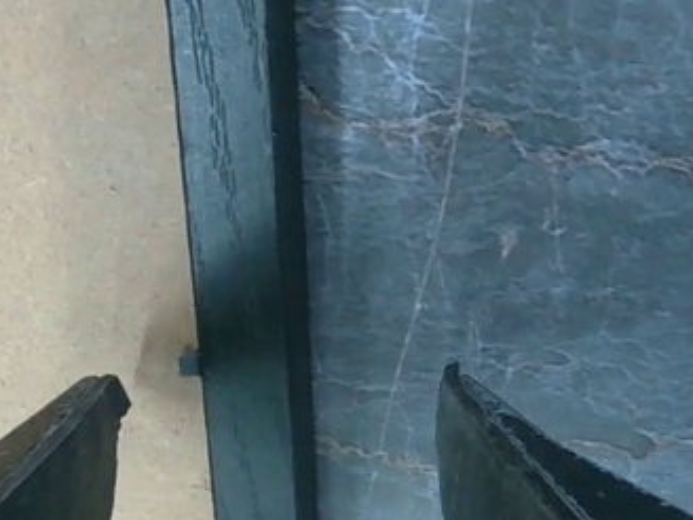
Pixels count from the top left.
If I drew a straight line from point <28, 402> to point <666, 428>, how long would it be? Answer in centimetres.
11.7 cm.
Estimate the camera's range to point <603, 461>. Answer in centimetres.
15.9 cm.
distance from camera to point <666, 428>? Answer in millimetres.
155 mm.
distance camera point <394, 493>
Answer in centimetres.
16.9 cm.
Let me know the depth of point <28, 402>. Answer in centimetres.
17.4 cm.
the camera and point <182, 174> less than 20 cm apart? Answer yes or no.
Yes.
